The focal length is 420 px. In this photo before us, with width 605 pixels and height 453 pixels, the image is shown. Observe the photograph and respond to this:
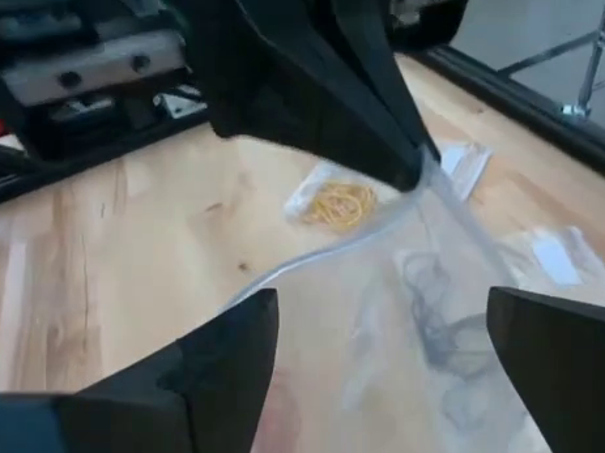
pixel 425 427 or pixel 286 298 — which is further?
pixel 286 298

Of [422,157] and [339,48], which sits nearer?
[422,157]

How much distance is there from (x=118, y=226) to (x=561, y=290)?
420 mm

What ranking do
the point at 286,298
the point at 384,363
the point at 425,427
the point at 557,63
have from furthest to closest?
the point at 557,63 → the point at 286,298 → the point at 384,363 → the point at 425,427

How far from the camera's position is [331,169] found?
1.456ft

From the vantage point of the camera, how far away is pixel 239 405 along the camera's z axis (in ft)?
0.270

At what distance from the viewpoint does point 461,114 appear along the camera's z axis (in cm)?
46.5

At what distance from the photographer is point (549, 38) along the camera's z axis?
1.964m

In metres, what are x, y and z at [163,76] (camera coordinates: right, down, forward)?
(-0.045, -0.049, 0.144)

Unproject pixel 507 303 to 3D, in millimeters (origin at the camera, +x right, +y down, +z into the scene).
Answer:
(46, 17, 90)

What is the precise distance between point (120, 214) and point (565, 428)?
476mm

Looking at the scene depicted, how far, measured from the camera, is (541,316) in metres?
0.079

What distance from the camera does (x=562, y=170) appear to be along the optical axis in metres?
0.371

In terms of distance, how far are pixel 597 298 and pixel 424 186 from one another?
25.0 centimetres

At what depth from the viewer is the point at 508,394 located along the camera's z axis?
0.251 m

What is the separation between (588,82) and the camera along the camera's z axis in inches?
48.69

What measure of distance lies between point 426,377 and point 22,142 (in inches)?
9.78
